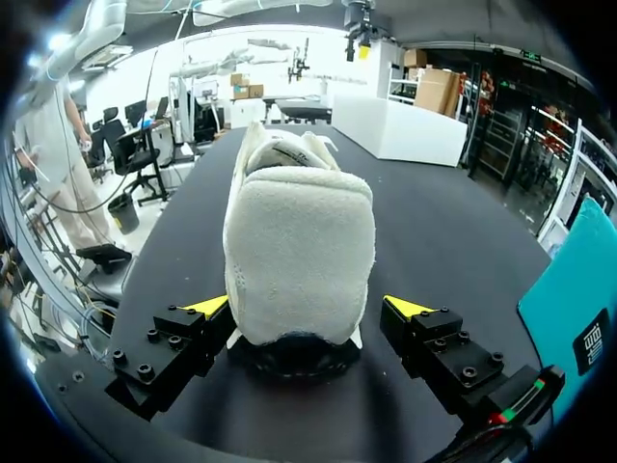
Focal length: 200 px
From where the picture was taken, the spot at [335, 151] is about 44.6 cm away.
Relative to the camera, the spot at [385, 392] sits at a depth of 9.4 cm.
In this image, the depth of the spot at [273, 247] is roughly 6.8 cm.
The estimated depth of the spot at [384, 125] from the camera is 38.5 cm.
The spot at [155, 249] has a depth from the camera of 18.2 cm.
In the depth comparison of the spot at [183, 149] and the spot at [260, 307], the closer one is the spot at [260, 307].
